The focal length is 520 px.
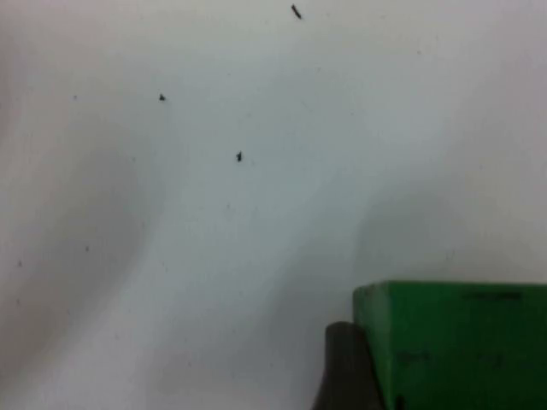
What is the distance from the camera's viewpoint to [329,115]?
145 millimetres

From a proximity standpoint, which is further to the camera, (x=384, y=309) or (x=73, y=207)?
(x=73, y=207)

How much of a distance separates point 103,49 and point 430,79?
0.303ft

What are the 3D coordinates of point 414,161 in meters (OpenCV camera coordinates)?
(0.039, -0.016, 0.142)

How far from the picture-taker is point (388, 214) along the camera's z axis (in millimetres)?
140

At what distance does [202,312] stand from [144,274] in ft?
0.061

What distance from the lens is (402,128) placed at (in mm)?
143

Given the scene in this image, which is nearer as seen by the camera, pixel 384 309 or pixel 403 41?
pixel 384 309

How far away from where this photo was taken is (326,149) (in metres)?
0.143

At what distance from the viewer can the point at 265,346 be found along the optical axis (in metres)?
0.136

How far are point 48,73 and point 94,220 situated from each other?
45 mm

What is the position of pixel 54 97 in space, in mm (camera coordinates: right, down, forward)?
(-62, -35, 149)

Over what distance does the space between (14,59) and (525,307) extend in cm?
14.5

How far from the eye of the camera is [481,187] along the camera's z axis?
0.140 metres

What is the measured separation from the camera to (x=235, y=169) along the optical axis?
0.143m

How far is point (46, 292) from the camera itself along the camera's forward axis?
14.0cm

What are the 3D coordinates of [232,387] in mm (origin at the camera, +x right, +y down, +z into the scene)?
(-10, 43, 135)

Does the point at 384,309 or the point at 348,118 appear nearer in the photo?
the point at 384,309

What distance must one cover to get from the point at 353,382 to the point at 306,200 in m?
0.062

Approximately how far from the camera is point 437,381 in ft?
0.282

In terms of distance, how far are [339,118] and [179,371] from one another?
81mm
